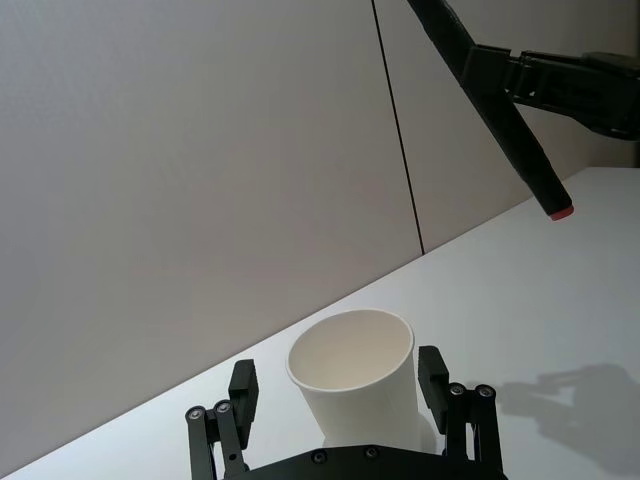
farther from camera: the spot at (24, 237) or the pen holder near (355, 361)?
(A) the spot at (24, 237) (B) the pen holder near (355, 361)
(A)

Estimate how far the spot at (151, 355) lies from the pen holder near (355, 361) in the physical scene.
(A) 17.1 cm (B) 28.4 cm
(B)

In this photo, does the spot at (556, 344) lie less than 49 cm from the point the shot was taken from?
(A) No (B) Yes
(B)

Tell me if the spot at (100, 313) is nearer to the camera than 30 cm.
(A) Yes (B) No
(B)

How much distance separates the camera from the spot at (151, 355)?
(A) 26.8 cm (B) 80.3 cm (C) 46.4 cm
(C)

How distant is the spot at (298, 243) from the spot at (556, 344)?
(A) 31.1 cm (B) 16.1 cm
(A)

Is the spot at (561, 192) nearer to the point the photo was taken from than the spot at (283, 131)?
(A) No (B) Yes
(B)

